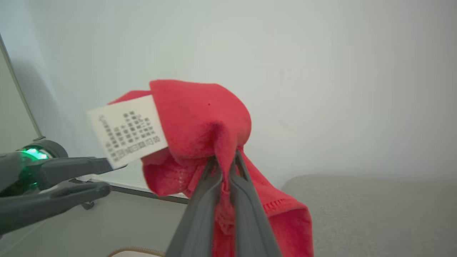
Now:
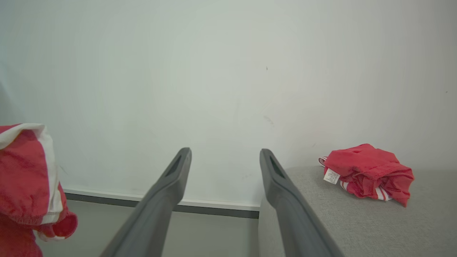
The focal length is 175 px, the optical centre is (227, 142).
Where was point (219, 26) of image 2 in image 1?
[239, 43]
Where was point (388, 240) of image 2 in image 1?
out of view
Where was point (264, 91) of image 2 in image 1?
[285, 104]
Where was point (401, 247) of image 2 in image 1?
out of view
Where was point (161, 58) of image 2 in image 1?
[186, 77]
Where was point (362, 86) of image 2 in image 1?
[399, 96]
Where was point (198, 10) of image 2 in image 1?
[218, 30]
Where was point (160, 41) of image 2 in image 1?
[185, 62]
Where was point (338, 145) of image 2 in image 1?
[371, 159]
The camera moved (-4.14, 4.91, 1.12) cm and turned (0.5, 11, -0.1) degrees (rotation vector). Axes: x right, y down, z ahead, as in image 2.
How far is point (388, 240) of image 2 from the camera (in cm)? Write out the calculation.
Match in image 1: out of view, so can't triangulate
Depth by eye ≈ 25.3 cm
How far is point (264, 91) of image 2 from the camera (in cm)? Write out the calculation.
Match in image 1: (285, 104)
Lens distortion: small
With the camera's turn undone = (285, 104) rotated by (-0.5, -11, 0.1) degrees = (250, 107)
Disparity in y = 107 − 91 = 16 px
Pixels from centre = 107 − 142 = -35 px
Depth = (focal length × move down − pixels from centre × move ahead) ÷ disparity = (175 × 4.91 − (-35) × 1.12) ÷ 16 = (859.25 − (-39.2)) ÷ 16 = 898.45 ÷ 16 = 56.2 cm
